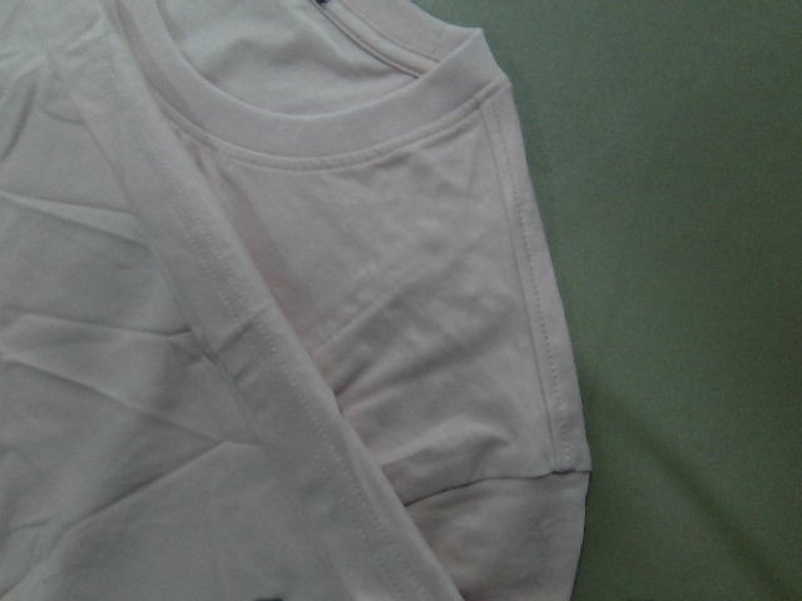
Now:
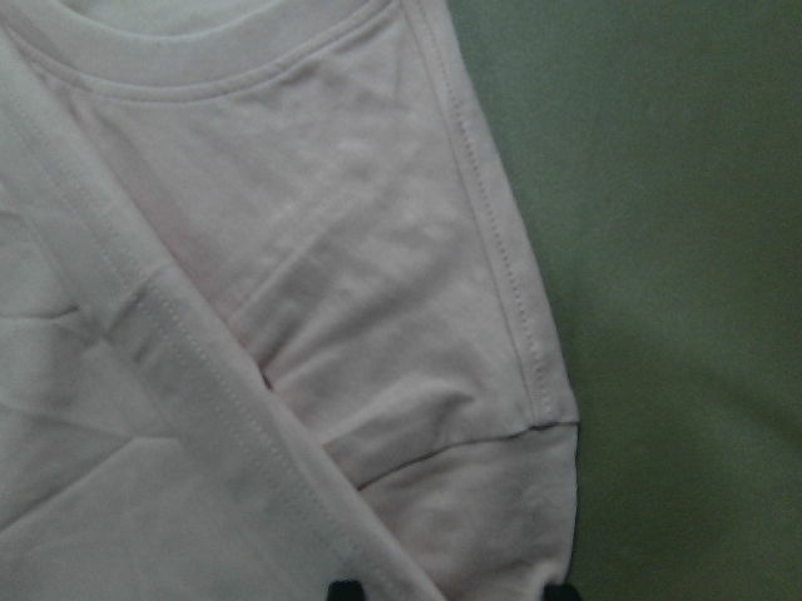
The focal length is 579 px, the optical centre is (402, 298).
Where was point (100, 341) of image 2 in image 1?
[204, 358]
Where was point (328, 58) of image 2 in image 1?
[418, 151]
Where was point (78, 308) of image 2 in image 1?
[190, 330]
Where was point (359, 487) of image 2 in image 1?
[406, 504]
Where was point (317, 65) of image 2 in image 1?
[408, 156]
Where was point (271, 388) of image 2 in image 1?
[342, 414]
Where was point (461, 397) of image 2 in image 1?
[498, 440]
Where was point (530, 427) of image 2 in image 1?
[552, 471]
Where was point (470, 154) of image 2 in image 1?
[525, 243]
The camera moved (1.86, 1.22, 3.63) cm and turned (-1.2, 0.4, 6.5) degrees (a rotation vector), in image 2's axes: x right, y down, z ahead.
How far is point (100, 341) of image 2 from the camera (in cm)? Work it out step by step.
In image 1: (204, 358)
Lens distortion: small
Corrected for the turn = (204, 358) rotated by (1.2, -0.4, -6.5) degrees = (207, 368)
Shift in x = 207 − 100 = 107 px
Pixels from centre = 207 − 402 = -195 px
Depth = (focal length × move right − pixels from centre × move ahead) / shift = (579 × 1.86 − (-195) × 3.63) / 107 = (1076.94 − (-707.85)) / 107 = 1784.79 / 107 = 16.7 cm
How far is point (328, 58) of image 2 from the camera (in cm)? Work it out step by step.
In image 1: (418, 151)
Lens distortion: small
Corrected for the turn = (418, 151) rotated by (1.2, -0.4, -6.5) degrees = (397, 137)
Shift in y = 137 − 58 = 79 px
Pixels from centre = 137 − 298 = -161 px
Depth = (focal length × move down − pixels from centre × move ahead) / shift = (579 × 1.22 − (-161) × 3.63) / 79 = (706.38 − (-584.43)) / 79 = 1290.81 / 79 = 16.3 cm
